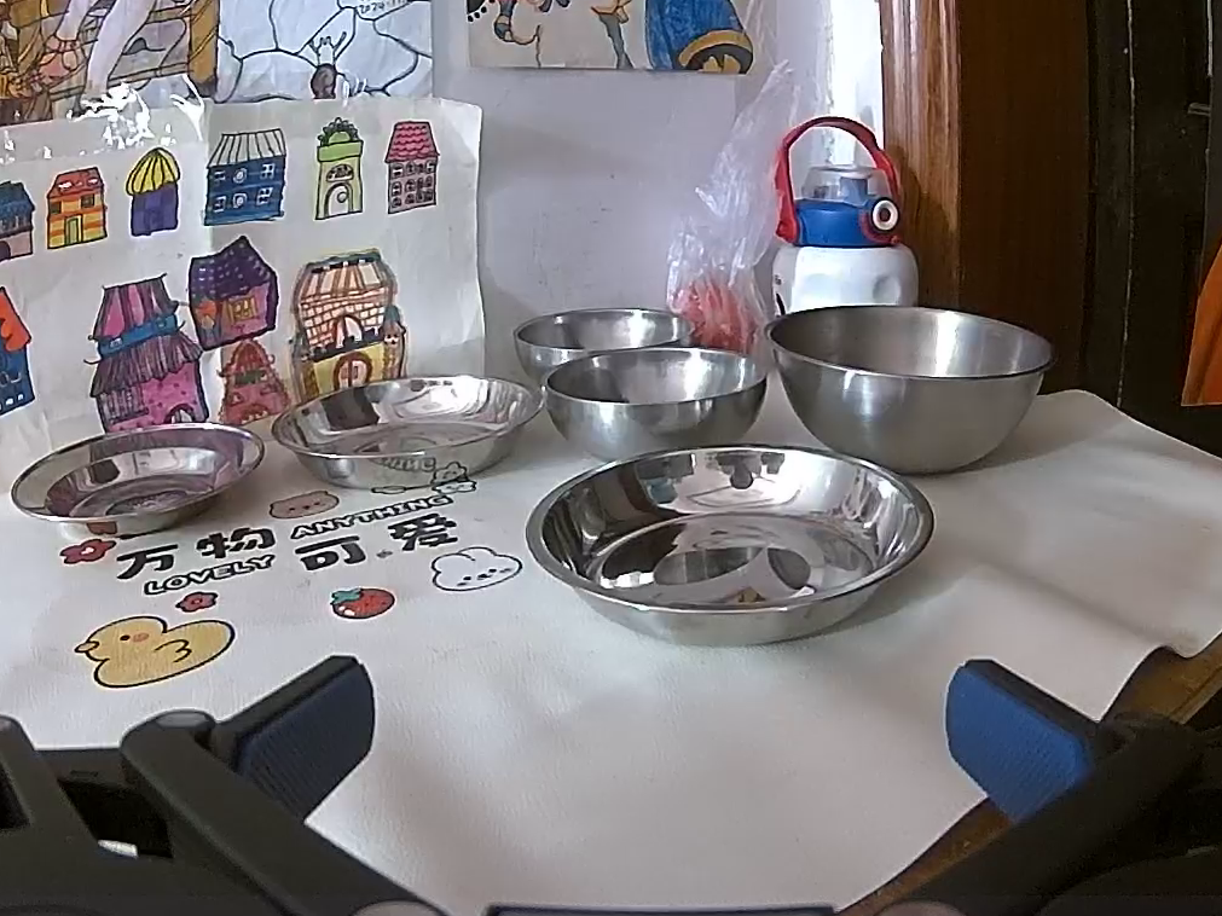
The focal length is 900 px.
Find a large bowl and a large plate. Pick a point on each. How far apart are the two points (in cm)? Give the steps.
Large bowl: pixel (910, 387), depth: about 43.2 cm
Large plate: pixel (730, 544), depth: about 40.4 cm
Difference across the image: about 11.8 cm
Depth difference = 43.2 - 40.4 = 2.8 cm
Total distance = sqrt(difference across the image^2 + depth difference^2) = sqrt(11.8^2 + 2.8^2) = 12.1 cm
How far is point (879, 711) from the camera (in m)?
0.286
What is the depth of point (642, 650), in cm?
33.3
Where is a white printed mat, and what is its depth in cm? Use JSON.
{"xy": [649, 747], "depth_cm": 27.6}
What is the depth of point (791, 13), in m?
0.725
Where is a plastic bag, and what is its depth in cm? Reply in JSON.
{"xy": [720, 262], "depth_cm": 62.8}
